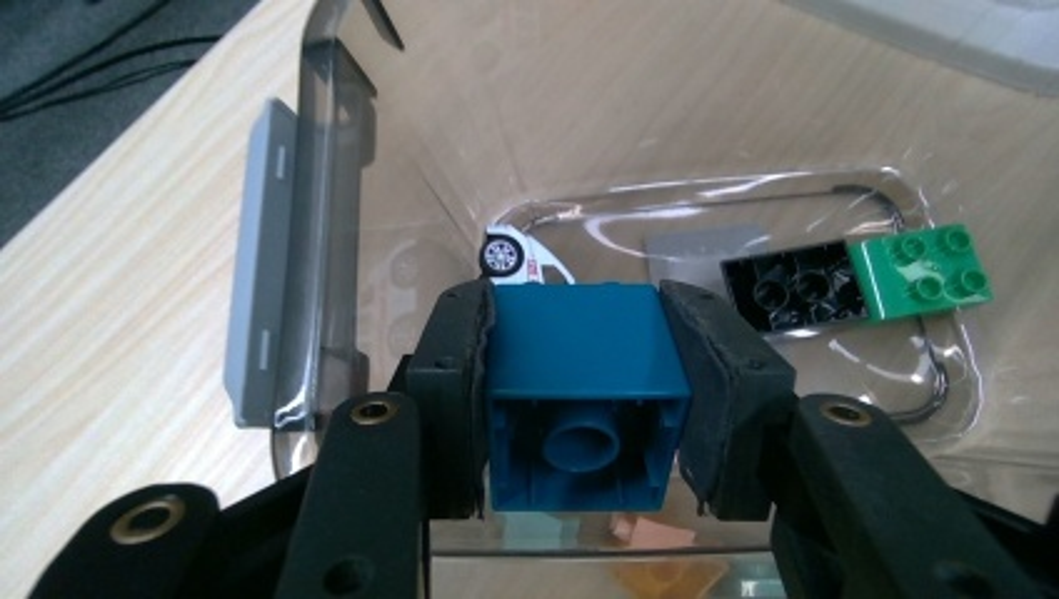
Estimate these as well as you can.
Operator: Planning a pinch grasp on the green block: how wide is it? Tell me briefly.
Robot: 0.045 metres wide.
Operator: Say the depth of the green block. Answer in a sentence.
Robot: It's 0.206 metres away.
